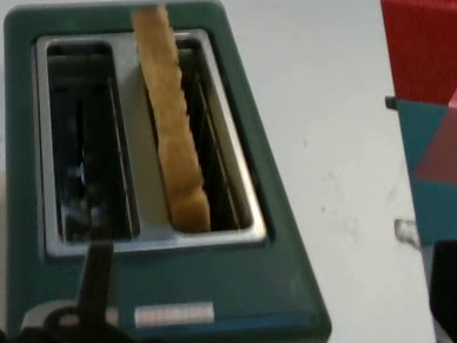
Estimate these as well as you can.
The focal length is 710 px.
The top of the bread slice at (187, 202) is 227 mm above the tabletop.
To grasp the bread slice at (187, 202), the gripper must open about 13 mm.
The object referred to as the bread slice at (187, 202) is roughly 98 mm long.
